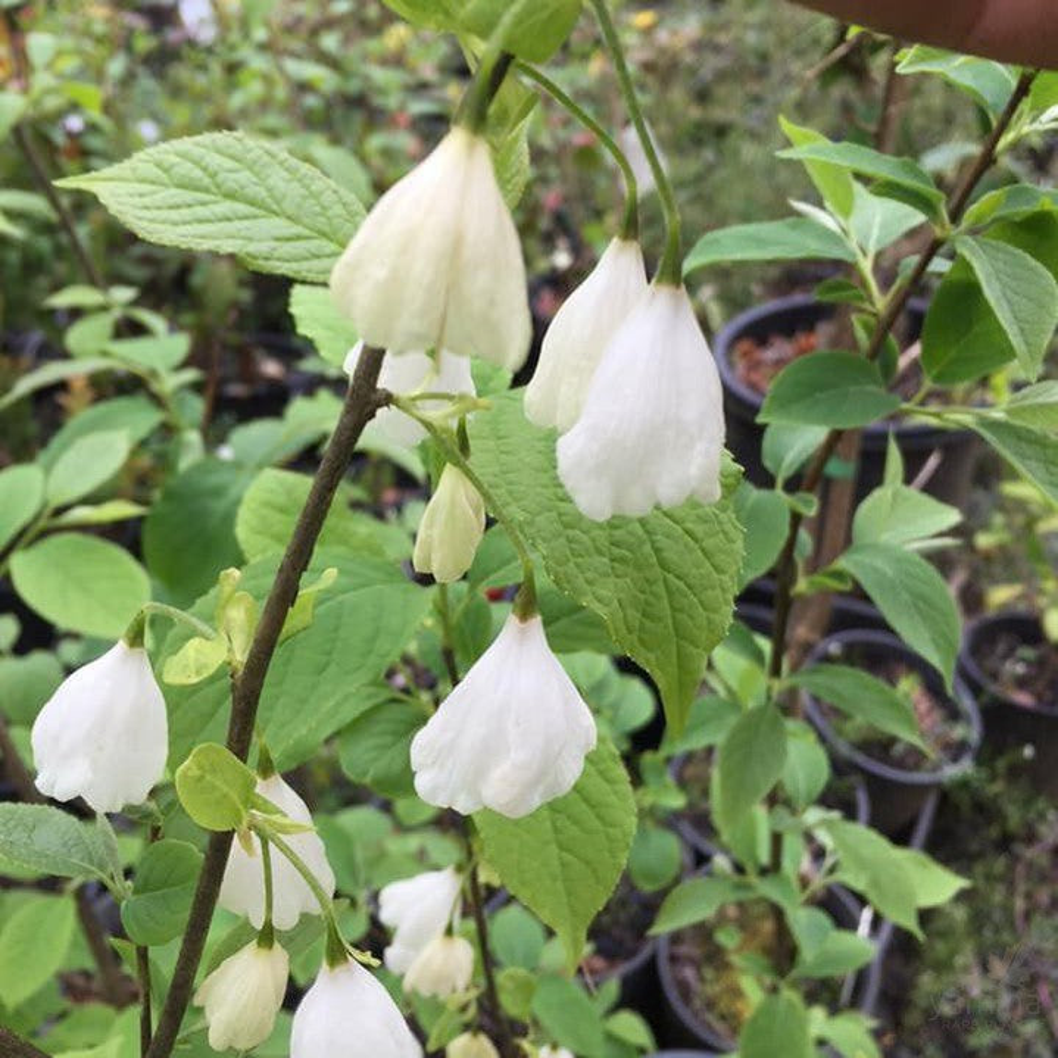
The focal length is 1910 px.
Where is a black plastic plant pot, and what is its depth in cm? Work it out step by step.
Position in the image: (876, 436)
Edges: (717, 342), (970, 480)
Apparent size = sqrt((970 - 717)^2 + (480 - 342)^2) = 288 px
True size ≈ 15.4 cm
Distance = focal length * true size / apparent size = 1910 * 15.4 / 288 = 102.1 cm
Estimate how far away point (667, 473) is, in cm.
30.3
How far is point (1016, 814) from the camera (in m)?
0.926
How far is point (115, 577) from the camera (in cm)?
57.5
